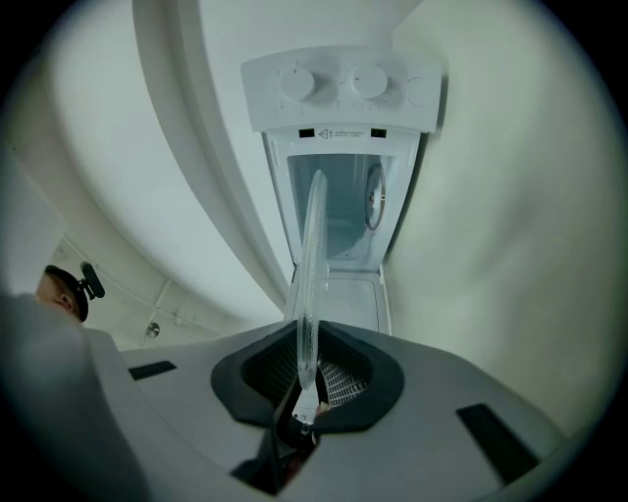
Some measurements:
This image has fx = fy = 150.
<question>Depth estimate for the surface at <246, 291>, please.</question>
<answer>Close to 1.317 m.</answer>
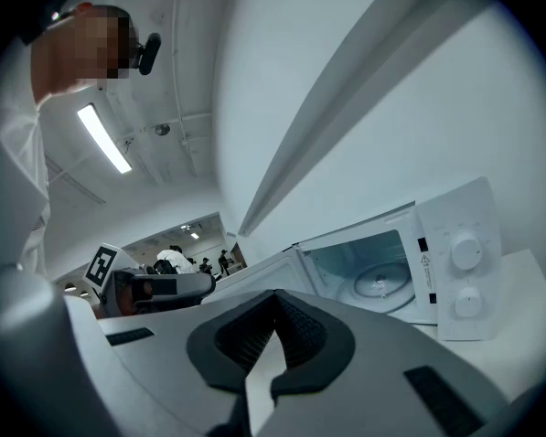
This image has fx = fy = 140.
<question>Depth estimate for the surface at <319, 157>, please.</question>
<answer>Close to 0.678 m.</answer>
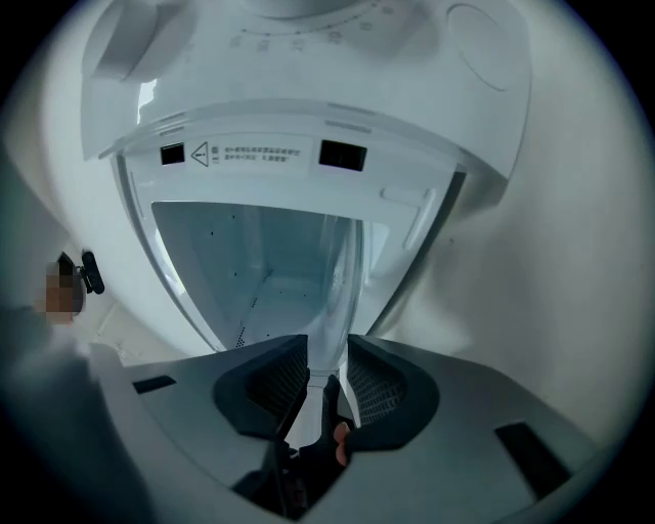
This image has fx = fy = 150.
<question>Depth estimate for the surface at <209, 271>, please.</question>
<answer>Close to 0.186 m.</answer>
